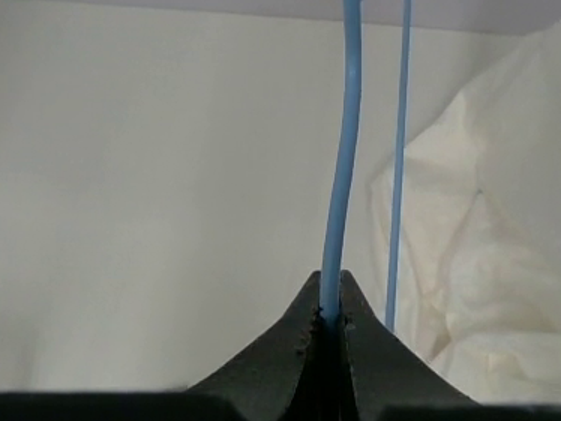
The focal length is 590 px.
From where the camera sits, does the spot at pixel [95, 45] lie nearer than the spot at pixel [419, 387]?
No.
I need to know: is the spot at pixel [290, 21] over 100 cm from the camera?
No.
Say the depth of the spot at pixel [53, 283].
58.1 cm.
